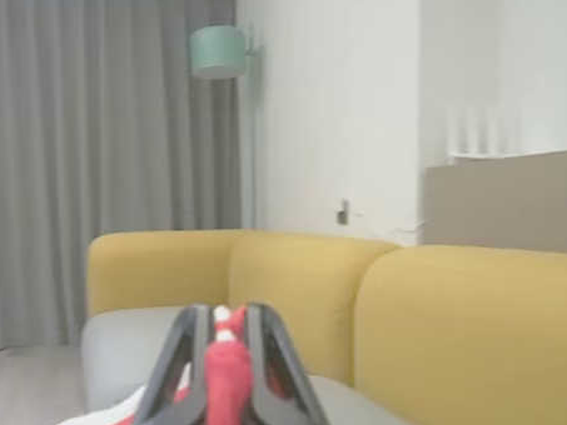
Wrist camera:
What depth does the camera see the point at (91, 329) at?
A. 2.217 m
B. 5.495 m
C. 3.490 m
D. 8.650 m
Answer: A.
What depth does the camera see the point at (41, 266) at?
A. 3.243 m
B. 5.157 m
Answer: A.
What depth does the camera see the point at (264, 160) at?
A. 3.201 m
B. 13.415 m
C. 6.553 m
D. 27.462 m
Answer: A.
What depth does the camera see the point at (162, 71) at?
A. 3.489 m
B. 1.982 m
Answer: A.
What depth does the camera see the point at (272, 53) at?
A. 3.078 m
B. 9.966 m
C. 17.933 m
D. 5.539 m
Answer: A.
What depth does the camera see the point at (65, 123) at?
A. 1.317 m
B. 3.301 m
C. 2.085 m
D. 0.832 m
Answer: B.
